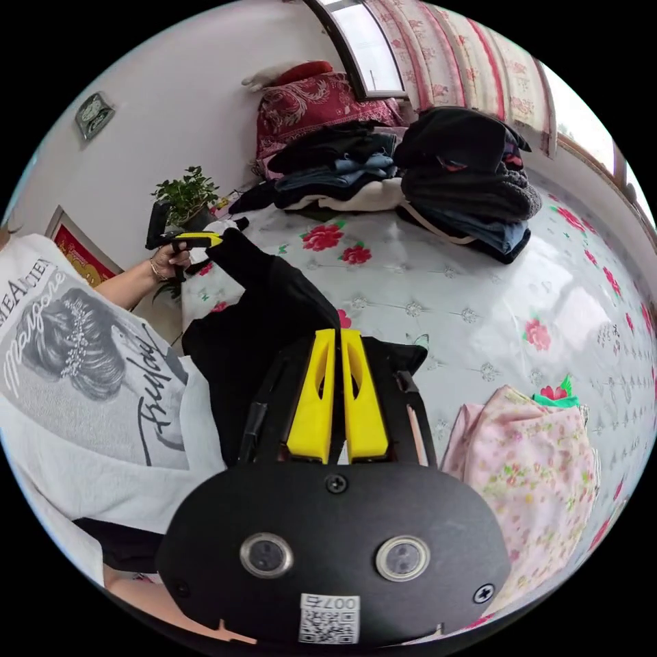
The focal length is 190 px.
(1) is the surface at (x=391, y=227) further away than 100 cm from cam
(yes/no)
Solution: no
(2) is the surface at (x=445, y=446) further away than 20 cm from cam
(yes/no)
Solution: yes
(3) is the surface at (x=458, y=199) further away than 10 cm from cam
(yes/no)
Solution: yes
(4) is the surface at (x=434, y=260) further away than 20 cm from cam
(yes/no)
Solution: yes
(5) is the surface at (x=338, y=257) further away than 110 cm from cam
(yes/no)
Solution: no
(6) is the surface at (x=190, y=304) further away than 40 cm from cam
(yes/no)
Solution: yes
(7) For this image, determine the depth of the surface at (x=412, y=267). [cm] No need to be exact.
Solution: about 43 cm
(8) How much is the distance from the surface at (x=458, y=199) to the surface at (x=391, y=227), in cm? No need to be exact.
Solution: about 22 cm
